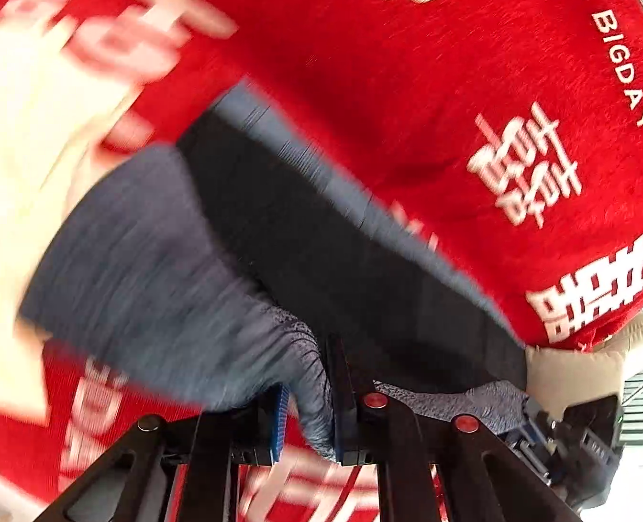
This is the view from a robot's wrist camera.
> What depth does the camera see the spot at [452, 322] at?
399 millimetres
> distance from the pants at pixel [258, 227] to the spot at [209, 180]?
58 millimetres
